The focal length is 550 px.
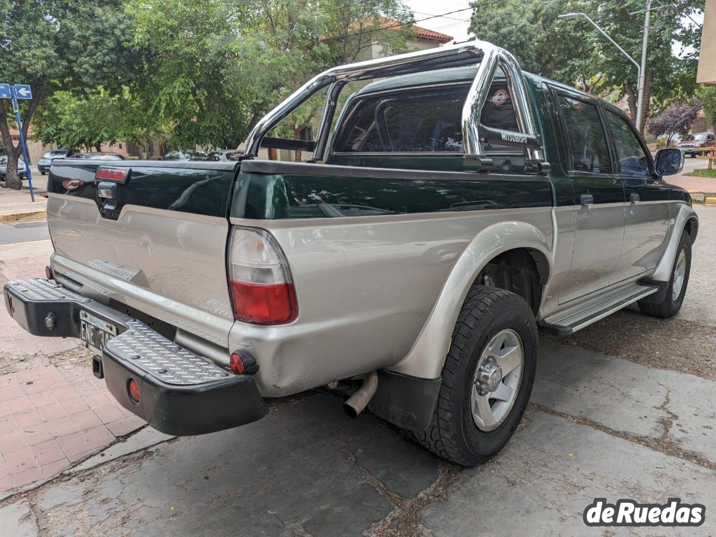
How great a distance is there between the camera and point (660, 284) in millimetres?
4374

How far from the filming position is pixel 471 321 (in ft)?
8.03

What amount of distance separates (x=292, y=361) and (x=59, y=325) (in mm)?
1450

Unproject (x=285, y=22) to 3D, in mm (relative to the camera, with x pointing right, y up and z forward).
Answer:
(-2585, 8807, 19580)

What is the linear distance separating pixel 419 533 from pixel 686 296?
15.3 ft

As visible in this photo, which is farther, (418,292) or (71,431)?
(71,431)

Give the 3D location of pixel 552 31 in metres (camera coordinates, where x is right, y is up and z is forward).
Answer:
(10.39, 12.65, 29.24)

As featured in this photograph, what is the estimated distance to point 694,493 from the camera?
244cm

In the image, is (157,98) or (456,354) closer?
(456,354)

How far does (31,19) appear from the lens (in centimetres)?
1805

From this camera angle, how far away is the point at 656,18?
796 inches

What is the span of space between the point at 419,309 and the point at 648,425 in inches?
68.7

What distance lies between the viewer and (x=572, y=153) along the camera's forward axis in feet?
11.0

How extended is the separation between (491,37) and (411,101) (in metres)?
28.2

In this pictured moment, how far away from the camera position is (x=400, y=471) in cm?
265

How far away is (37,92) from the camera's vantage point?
19881mm

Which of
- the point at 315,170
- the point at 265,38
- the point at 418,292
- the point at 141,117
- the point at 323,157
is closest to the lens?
the point at 315,170

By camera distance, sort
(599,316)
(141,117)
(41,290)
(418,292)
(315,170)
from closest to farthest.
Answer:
1. (315,170)
2. (418,292)
3. (41,290)
4. (599,316)
5. (141,117)

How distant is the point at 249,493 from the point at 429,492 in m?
0.82

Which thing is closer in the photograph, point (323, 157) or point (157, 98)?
point (323, 157)

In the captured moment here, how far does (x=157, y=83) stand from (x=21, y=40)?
14.7ft

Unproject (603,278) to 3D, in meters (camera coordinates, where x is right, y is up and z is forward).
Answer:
(1.68, -0.07, 3.74)

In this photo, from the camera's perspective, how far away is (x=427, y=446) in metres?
2.53
